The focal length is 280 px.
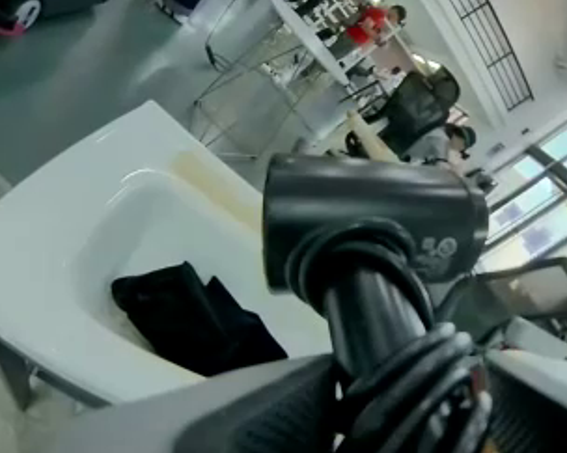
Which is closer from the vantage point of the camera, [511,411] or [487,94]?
[511,411]

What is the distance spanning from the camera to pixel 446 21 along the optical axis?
13.209 feet

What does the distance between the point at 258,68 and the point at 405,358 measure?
9.306 ft

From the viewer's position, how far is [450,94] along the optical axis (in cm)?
139.6

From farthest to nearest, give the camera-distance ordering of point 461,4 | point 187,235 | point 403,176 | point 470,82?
point 470,82, point 461,4, point 187,235, point 403,176

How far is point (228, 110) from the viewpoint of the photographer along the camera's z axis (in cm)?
175.8

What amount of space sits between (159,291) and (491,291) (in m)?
1.03

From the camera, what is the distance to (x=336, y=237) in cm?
12.3

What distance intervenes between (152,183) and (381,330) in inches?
16.72

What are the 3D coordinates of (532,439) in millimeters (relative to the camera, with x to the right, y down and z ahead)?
(73, 74, 55)

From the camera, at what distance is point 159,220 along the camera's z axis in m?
0.49

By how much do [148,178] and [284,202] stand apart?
14.63 inches

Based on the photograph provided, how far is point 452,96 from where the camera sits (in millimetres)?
1395

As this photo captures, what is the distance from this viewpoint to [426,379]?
0.08m

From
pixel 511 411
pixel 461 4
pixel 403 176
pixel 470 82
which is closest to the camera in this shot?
pixel 511 411

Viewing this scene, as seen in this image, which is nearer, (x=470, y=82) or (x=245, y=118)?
(x=245, y=118)

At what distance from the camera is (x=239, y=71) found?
7.104 feet

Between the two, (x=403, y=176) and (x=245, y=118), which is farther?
(x=245, y=118)

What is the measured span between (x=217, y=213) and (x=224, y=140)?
1.18 metres

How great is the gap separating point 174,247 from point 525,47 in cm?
727.3

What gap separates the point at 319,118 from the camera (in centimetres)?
296.1

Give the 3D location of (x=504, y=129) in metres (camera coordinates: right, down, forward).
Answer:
(4.805, -2.306, 4.790)

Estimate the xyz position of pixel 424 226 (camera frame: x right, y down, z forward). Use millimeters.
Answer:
(65, 0, 121)
